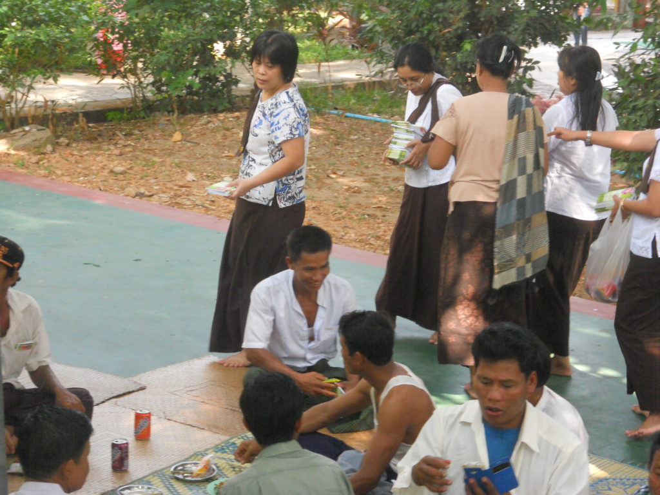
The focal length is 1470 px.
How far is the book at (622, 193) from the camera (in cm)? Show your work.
Opposite edges: (595, 206), (635, 192)
Physical size ~ 17.4 cm
Size in the image = sqrt((635 - 595)**2 + (206 - 192)**2) = 42 px
Depth = focal length * physical size / size in the image = 1470 * 17.4 / 42 = 609.0 cm
